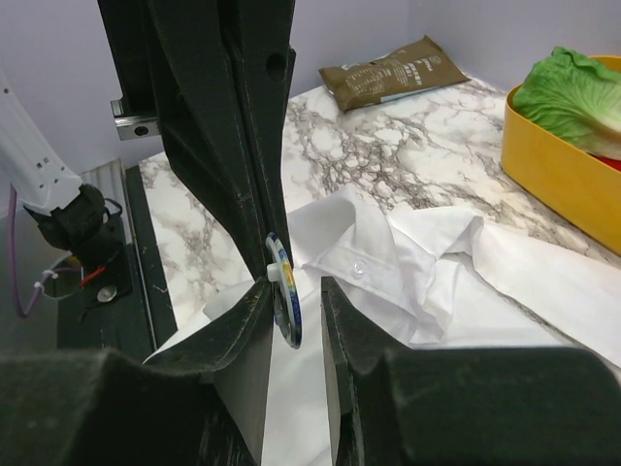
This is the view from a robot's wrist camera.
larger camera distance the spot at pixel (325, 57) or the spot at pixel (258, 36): The spot at pixel (325, 57)
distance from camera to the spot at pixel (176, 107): 15.5 centimeters
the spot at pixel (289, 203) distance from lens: 63.4 centimeters
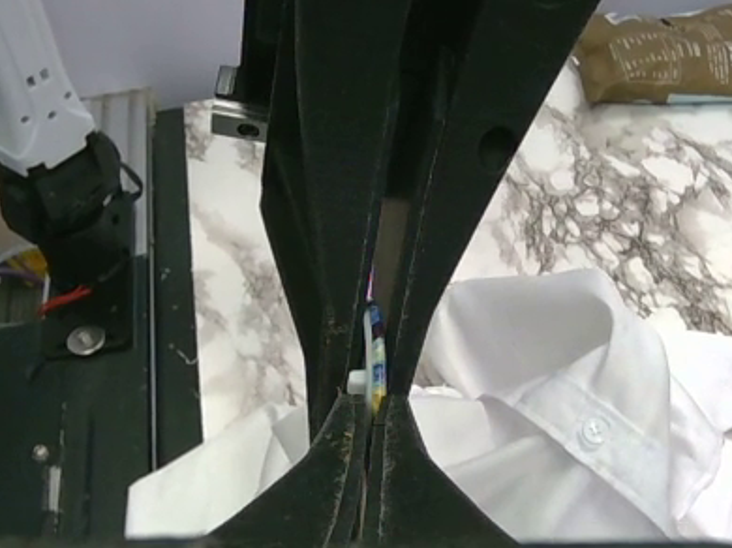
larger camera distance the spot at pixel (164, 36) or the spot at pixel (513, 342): The spot at pixel (164, 36)
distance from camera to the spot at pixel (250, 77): 18.8 centimeters
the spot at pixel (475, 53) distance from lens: 13.5 centimeters
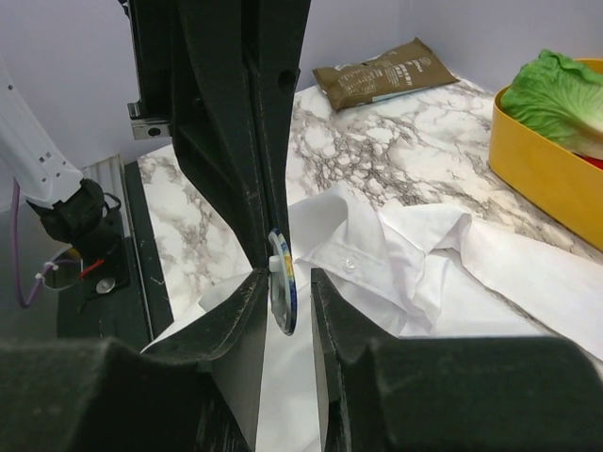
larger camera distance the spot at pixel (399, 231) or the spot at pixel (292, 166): The spot at pixel (292, 166)
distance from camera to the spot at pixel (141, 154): 85.2 centimeters
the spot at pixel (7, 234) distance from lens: 70.3 centimeters
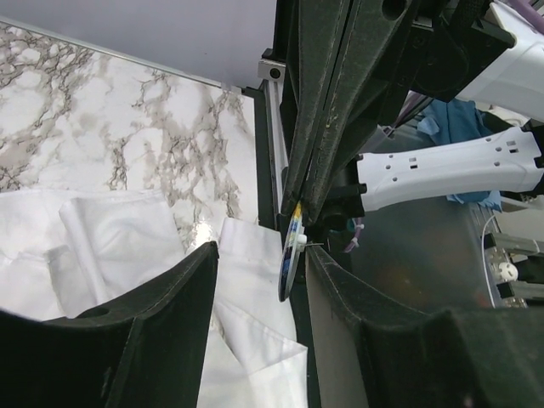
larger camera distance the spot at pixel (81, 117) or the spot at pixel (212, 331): The spot at pixel (81, 117)
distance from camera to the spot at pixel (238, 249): 46.8 centimeters
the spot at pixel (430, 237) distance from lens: 66.6 centimeters
